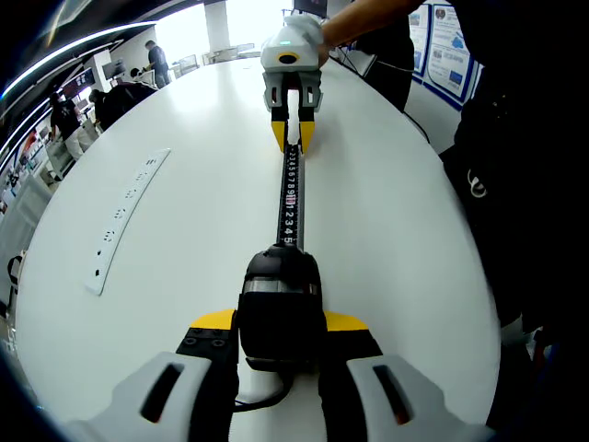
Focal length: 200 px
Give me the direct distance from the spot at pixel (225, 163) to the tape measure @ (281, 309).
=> 25 cm.
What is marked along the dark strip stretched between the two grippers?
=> White numbers and lines
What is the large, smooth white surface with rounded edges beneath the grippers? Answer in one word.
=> Table
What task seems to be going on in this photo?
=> Two grippers are pulling out a tape measure over a white table.
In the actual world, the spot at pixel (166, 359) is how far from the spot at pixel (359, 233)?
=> 21 cm.
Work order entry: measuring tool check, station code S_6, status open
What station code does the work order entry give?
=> S_6
